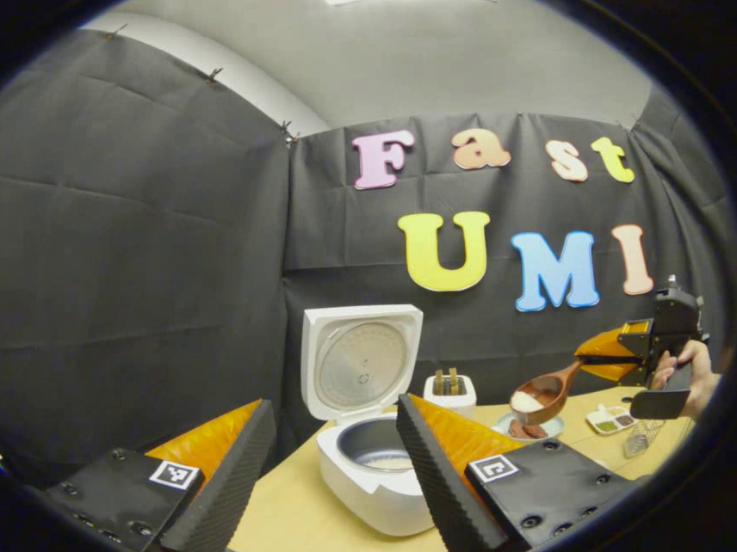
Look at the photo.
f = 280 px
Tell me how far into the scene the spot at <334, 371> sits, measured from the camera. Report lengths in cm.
48.3 cm from the camera.

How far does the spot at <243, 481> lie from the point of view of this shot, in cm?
Somewhere near 7.1 cm.

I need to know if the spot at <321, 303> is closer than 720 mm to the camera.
No.

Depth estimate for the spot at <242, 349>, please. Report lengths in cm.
Roughly 88.2 cm from the viewpoint.

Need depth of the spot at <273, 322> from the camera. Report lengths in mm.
That's 1064 mm.

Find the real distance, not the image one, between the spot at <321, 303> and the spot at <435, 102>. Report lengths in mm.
Looks like 2699 mm.

